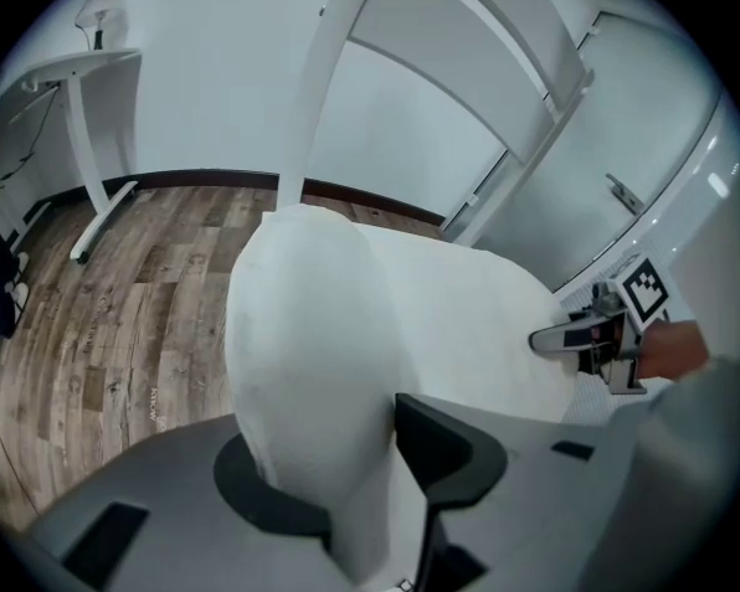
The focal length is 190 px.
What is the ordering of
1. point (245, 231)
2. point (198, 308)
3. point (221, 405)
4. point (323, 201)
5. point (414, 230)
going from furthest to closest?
1. point (414, 230)
2. point (323, 201)
3. point (245, 231)
4. point (198, 308)
5. point (221, 405)

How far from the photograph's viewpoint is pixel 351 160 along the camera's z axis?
98.5 cm

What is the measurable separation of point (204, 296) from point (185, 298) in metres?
0.07

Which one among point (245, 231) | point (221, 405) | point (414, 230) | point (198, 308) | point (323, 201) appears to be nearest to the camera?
point (221, 405)

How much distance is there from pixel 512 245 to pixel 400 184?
85.8 centimetres

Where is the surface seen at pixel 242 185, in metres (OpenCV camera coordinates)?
(-0.730, -0.656, 0.873)

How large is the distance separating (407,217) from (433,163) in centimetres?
44.7

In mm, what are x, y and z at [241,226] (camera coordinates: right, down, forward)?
(-580, -324, 723)

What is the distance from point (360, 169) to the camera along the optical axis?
3.427 feet

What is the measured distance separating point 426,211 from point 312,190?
2.941 ft

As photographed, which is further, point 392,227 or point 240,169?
point 392,227

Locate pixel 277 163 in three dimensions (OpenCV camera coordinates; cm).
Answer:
(-50.6, -75.3, 86.0)

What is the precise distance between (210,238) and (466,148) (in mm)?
1597

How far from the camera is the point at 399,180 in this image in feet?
3.84

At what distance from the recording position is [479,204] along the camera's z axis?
4.350 ft

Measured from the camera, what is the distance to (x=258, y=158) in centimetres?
79.9

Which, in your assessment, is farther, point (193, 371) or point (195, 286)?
point (195, 286)

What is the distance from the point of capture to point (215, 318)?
48.5 cm

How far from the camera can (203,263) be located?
0.56 meters

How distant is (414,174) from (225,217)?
46.07 inches

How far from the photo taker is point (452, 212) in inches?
58.85

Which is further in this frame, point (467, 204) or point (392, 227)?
point (467, 204)

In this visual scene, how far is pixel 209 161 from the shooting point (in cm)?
69.5
